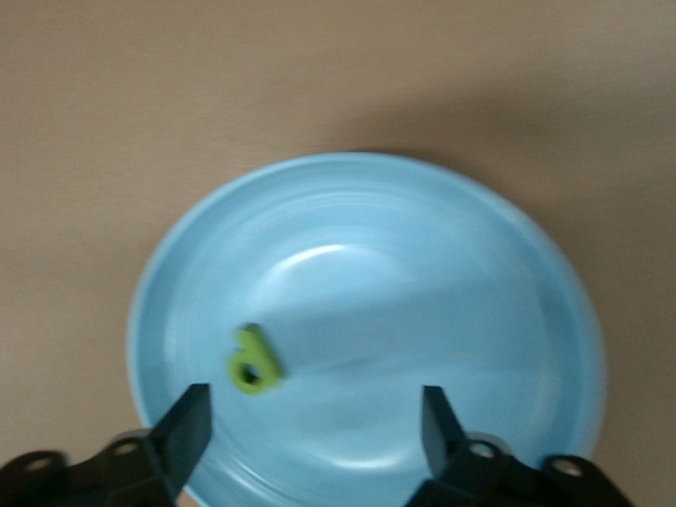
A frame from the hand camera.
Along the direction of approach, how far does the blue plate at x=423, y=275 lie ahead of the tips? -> Along where the gripper points, the separation between its tips and the blue plate at x=423, y=275 is 2.1 cm.
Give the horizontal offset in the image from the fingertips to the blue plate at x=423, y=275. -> Centering the tool tip on the blue plate at x=423, y=275 calls for a sideways translation of 4.6 cm right.
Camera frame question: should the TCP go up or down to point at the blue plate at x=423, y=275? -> For pointing at the blue plate at x=423, y=275, the required shift in the wrist image is up.
